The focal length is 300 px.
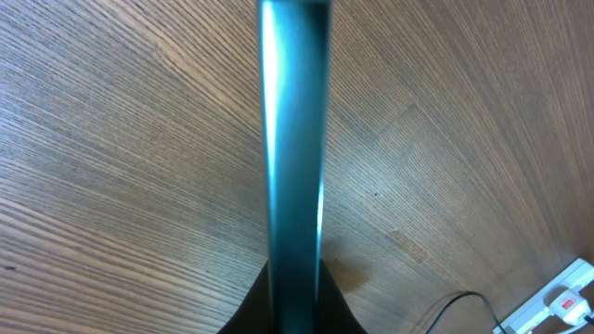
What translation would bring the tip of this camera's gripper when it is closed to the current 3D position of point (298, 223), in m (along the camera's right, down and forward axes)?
(0.001, -0.023, -0.039)

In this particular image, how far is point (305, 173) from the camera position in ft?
0.173

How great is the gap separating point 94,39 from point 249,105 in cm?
9.1

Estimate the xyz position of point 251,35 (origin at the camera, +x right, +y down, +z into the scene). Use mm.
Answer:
(-28, -81, 183)

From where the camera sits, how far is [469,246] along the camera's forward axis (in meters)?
0.383

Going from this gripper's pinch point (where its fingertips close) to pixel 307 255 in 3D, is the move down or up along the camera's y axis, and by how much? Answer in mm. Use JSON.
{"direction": "up", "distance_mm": 16}

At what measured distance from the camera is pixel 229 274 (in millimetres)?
265

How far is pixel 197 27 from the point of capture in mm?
170

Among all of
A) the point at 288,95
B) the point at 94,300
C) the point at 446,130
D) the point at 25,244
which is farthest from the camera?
the point at 446,130

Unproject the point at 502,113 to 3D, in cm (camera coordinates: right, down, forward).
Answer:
(20.0, -5.3, 29.0)

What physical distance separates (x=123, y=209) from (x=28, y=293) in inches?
3.64

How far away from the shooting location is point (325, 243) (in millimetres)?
288

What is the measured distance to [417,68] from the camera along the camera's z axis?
23.3cm

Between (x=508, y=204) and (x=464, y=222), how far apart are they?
6.9cm

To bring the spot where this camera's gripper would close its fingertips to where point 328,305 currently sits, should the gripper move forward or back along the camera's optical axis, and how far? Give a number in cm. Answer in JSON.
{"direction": "back", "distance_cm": 3.1}

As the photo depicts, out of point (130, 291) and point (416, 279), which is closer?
point (130, 291)

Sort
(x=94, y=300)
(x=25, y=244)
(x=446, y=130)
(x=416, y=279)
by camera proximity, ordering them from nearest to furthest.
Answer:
1. (x=25, y=244)
2. (x=94, y=300)
3. (x=446, y=130)
4. (x=416, y=279)

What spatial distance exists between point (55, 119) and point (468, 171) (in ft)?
1.140

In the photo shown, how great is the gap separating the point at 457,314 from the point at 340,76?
44.3cm

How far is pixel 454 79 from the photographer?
0.250m

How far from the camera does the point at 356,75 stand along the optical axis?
21.8 cm

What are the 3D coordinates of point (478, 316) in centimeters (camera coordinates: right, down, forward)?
(30.3, 25.0, 49.9)

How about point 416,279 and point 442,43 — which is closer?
point 442,43

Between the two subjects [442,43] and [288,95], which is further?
[442,43]

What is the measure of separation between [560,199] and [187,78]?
1.621 feet

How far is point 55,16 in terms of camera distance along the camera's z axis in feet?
0.484

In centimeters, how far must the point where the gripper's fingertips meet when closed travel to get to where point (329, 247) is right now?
20.4
